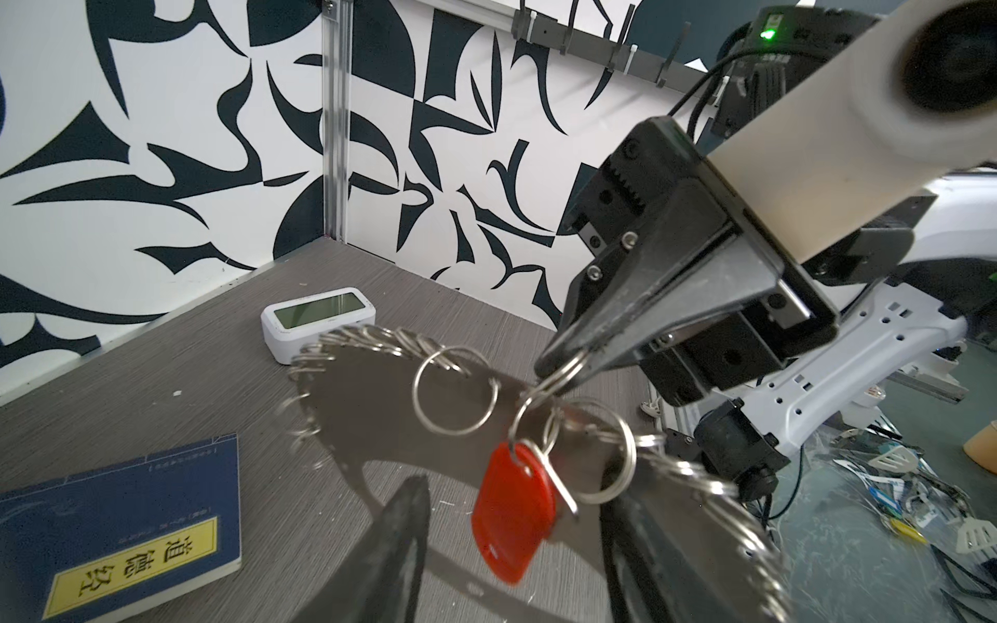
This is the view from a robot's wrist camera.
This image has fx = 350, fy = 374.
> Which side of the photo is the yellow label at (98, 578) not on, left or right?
right
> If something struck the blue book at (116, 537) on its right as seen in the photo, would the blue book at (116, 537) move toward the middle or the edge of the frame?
the edge
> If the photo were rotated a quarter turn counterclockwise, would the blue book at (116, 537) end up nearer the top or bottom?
bottom
